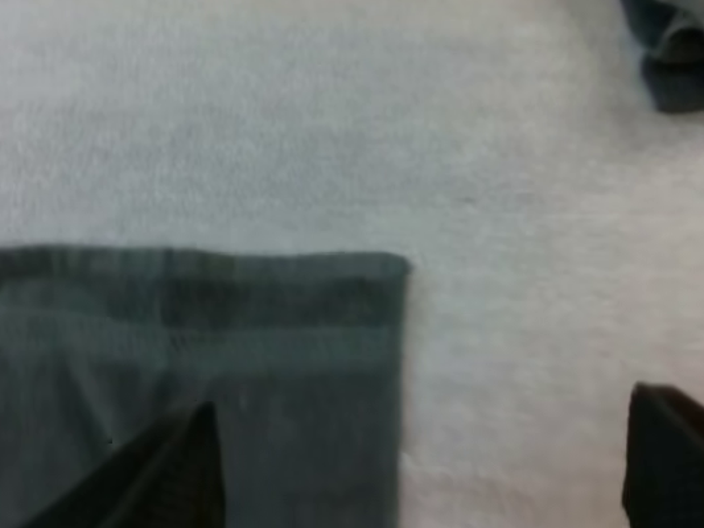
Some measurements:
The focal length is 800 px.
Operator: camera to the spot at (41, 470) distance pls
Robot: About 45.3 cm.
Operator: camera to the spot at (651, 353) distance pls
Robot: About 43.4 cm.
Operator: camera to the spot at (382, 19) distance pls
Robot: About 55.3 cm.
Operator: camera to the spot at (441, 103) distance pls
Robot: About 51.9 cm.
